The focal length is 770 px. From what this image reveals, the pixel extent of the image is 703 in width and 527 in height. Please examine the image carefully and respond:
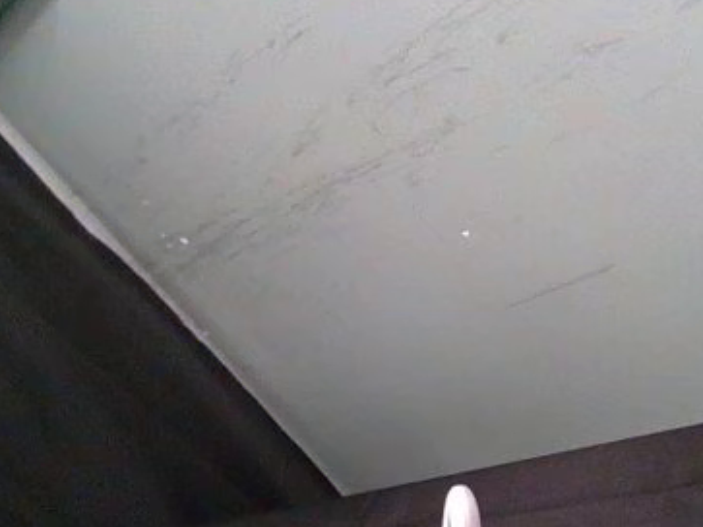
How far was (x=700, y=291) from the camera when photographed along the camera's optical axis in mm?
686

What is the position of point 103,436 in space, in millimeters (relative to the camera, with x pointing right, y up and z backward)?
(-314, -220, -958)

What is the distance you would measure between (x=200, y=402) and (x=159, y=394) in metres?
0.053

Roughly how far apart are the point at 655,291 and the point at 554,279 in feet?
0.309

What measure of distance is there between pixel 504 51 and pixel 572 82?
0.200 feet

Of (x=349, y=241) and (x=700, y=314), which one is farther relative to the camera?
(x=349, y=241)

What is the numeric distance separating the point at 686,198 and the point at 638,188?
40 mm

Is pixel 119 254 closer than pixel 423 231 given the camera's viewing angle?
No

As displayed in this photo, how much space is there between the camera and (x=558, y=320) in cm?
76.6

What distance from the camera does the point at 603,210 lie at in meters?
0.680

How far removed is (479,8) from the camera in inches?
24.85

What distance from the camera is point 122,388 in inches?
38.31

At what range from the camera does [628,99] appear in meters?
0.621

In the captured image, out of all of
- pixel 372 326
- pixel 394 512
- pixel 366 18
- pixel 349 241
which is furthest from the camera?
pixel 372 326

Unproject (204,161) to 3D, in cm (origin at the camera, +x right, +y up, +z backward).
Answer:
(-15.8, 10.8, -84.2)

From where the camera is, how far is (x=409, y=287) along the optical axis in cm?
82.1

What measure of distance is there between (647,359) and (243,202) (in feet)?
1.500

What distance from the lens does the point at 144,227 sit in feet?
3.086

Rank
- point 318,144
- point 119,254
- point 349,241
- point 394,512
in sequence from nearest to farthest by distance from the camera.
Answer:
point 394,512 < point 318,144 < point 349,241 < point 119,254

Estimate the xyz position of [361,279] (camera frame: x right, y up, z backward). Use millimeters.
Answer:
(11, -19, -844)

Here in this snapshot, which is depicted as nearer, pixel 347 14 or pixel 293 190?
pixel 347 14

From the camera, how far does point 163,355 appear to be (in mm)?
958

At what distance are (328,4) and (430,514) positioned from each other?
0.443 meters
